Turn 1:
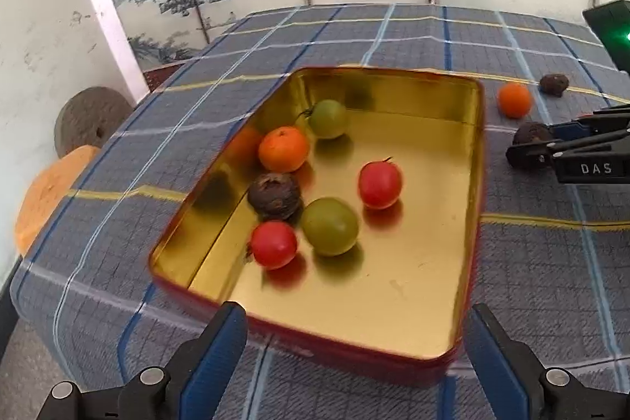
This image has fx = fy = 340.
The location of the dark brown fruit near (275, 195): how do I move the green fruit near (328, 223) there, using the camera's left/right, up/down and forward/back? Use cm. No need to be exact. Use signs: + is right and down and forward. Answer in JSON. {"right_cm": -4, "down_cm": -2, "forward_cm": 3}
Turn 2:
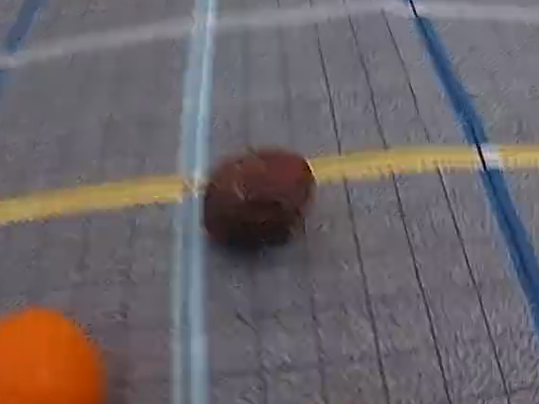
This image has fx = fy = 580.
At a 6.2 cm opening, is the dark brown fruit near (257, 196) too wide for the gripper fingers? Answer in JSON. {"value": false}
